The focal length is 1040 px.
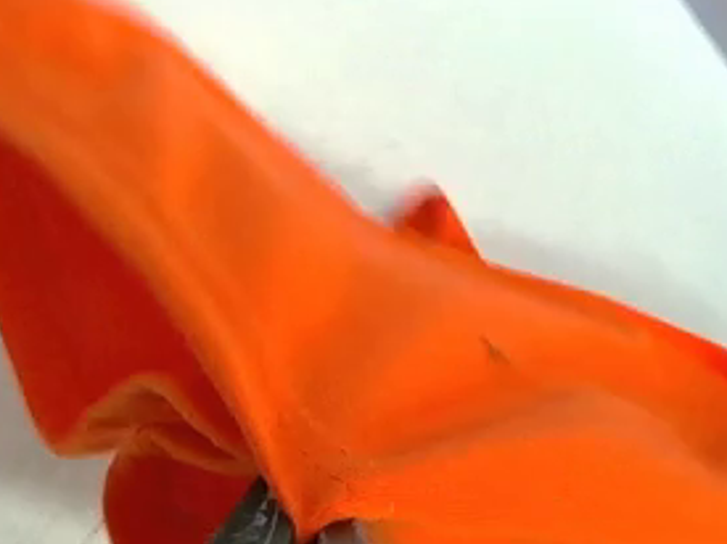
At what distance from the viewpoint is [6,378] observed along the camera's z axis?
1.186ft

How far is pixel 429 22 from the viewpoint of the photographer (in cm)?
49.3

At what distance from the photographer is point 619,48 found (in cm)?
58.6

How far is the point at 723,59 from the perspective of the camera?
0.652 metres

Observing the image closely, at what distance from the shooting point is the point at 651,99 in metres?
0.607

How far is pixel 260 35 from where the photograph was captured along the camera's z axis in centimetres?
43.1

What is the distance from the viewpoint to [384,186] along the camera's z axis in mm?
475

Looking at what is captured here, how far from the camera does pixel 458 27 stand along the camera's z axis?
1.659ft

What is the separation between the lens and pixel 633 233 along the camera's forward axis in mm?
597
